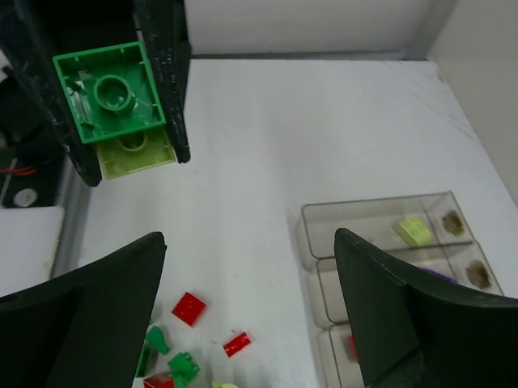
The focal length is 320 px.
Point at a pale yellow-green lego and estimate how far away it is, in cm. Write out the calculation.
Location: (413, 230)
Opposite edges: (404, 241), (424, 224)
Span in pixels = √((424 − 404)² + (241 − 224)²) = 26 px
Actual span ≈ 3.9 cm
Distance from the camera = focal length × actual span ÷ span in pixels = 320 × 3.9 ÷ 26 = 48.0 cm
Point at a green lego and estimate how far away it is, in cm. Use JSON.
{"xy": [155, 335], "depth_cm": 38.4}
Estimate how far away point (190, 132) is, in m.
0.564
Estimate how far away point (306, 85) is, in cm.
64.6
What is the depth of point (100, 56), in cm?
12.0
